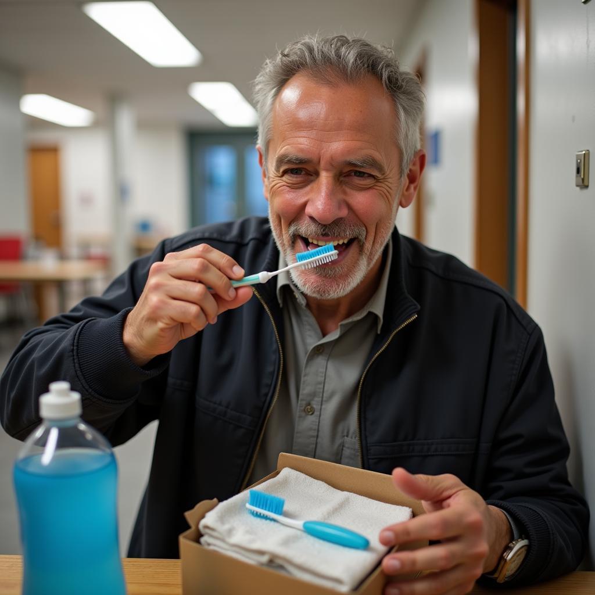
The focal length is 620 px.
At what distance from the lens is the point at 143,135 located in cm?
1294

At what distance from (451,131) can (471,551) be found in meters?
3.39

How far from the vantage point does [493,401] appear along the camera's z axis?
1.21 meters

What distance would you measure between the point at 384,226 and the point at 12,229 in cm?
758

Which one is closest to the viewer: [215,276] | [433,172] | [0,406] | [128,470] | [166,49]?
[215,276]

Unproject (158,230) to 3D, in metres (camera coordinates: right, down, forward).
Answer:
(-2.81, -1.34, 12.48)

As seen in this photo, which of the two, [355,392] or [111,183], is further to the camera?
[111,183]

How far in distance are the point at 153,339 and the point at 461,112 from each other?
9.62 ft

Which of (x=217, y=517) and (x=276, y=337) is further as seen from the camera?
(x=276, y=337)

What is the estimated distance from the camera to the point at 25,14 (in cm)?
552

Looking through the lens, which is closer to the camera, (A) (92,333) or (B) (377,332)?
(A) (92,333)

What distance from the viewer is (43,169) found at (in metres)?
13.2

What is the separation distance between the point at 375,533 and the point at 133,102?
1042cm

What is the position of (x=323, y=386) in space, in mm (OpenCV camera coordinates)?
(53, 183, 1268)

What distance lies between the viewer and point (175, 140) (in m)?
12.9

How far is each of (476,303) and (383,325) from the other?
21 cm

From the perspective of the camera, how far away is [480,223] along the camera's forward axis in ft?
9.96

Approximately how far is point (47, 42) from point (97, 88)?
255 cm

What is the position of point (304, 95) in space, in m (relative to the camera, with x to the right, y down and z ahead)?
(0.01, -0.42, 1.27)

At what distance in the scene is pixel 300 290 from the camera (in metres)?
1.31

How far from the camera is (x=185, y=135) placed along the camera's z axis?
13117 mm

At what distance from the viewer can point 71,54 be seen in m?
6.98

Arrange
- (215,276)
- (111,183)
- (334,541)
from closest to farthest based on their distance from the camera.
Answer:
(334,541), (215,276), (111,183)
